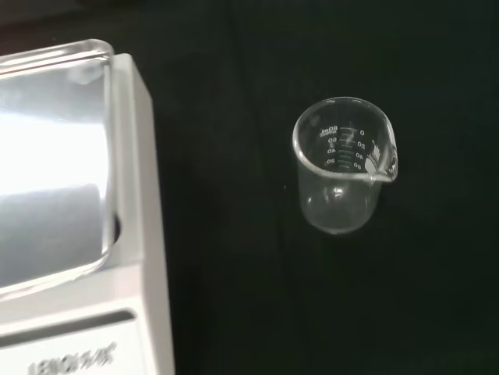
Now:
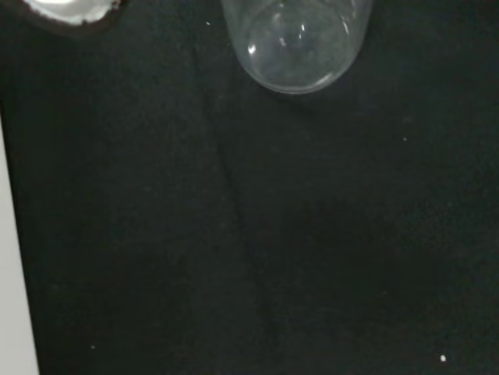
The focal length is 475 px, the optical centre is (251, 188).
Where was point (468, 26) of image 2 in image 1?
[438, 204]
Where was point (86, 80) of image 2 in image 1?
[212, 213]
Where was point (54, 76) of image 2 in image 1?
[193, 209]
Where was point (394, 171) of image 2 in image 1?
[390, 286]
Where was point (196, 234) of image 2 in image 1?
[270, 311]
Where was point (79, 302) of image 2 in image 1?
[199, 344]
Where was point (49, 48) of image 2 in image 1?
[191, 192]
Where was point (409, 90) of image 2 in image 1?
[401, 238]
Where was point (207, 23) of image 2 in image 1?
[284, 186]
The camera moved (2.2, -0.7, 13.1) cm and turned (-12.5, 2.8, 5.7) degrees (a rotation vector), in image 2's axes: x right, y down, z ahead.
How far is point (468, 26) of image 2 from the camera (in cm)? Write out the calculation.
Match in image 1: (438, 204)
Lens distortion: small
Without the rotation = (438, 204) rotated by (12.5, -2.8, -5.7) degrees = (411, 82)
Disparity in x = 411 - 468 = -57 px
Pixels from centre = 411 - 251 = 160 px
Depth = (focal length · move right - pixels from centre · move ahead) / disparity = (475 · 2.2 - 160 · 13.1) / (-57) = (1045 - 2096) / (-57) = -1051 / (-57) = 18.4 cm
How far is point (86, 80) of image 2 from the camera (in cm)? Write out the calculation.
Match in image 1: (212, 213)
Lens distortion: small
Without the rotation = (212, 213) rotated by (12.5, -2.8, -5.7) degrees = (185, 114)
Disparity in x = 185 - 86 = 99 px
Pixels from centre = 185 - 251 = -66 px
Depth = (focal length · move right - pixels from centre · move ahead) / disparity = (475 · 2.2 - (-66) · 13.1) / 99 = (1045 - (-864.6)) / 99 = 1909.6 / 99 = 19.3 cm
